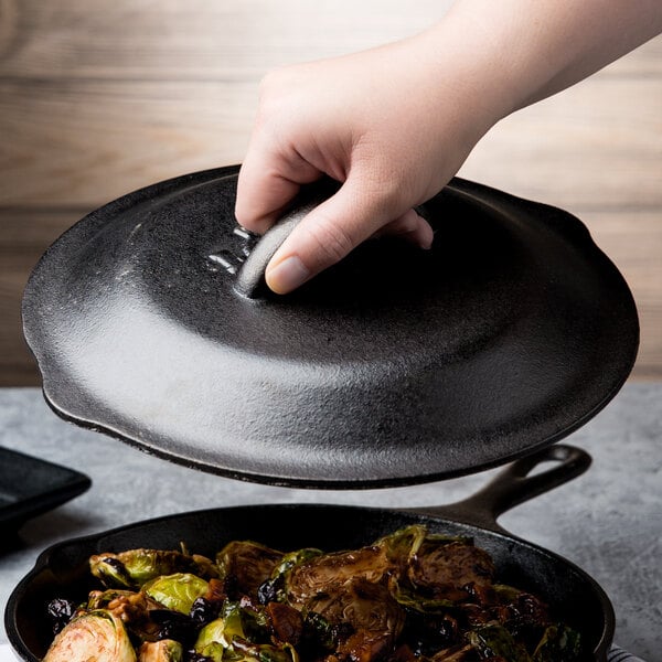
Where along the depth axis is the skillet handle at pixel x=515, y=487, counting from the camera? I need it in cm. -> 76.9 centimetres
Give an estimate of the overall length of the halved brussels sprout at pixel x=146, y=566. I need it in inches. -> 2.0 inches
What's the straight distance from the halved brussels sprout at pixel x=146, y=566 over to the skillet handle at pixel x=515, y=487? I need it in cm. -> 19.0 centimetres
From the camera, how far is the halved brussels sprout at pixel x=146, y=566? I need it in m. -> 0.668 metres
